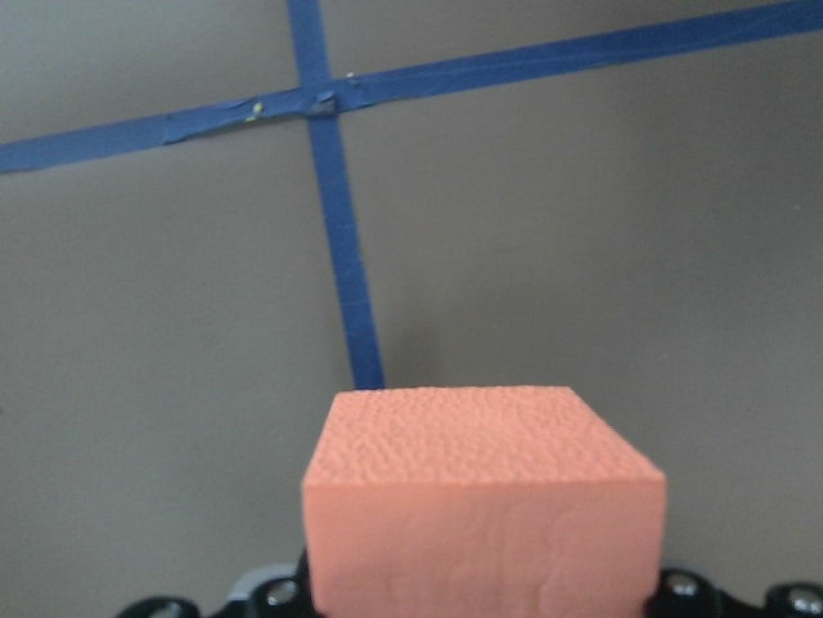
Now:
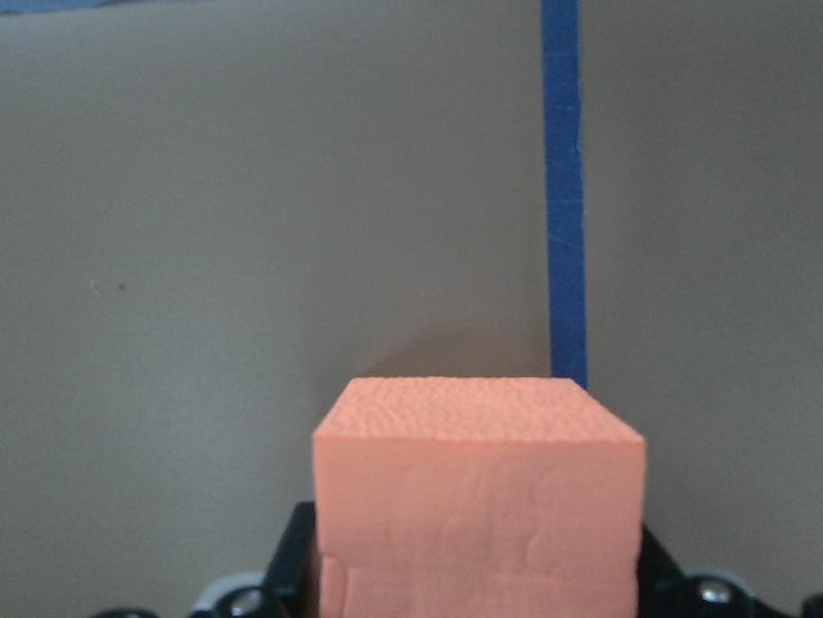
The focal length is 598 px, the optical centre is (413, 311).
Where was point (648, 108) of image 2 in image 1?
[410, 191]
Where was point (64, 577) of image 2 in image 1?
out of view
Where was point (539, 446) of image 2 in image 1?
moved
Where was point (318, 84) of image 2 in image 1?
[133, 201]
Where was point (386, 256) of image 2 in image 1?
[208, 338]
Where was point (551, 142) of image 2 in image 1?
[332, 228]
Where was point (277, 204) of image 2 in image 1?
[112, 304]
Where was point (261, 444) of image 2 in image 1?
[127, 505]
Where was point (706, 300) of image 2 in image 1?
[481, 346]
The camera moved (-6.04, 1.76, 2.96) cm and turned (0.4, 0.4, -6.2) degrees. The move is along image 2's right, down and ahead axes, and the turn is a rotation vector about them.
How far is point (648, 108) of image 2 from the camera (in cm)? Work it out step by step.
Same point in image 1: (410, 191)
Lens distortion: small
With the camera's turn undone = (410, 191) rotated by (-0.4, -0.4, 6.2) degrees = (419, 195)
Parallax in x = 419 - 648 = -229 px
Pixels from centre = 419 - 413 = 6 px
Depth = (focal length × move right - pixels from centre × move ahead) / parallax = (598 × (-6.04) - 6 × 2.96) / (-229) = (-3611.92 - 17.76) / (-229) = -3629.68 / (-229) = 15.9 cm
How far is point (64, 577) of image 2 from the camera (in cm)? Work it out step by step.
Same point in image 1: out of view, so can't triangulate
Estimated depth ≈ 17.2 cm
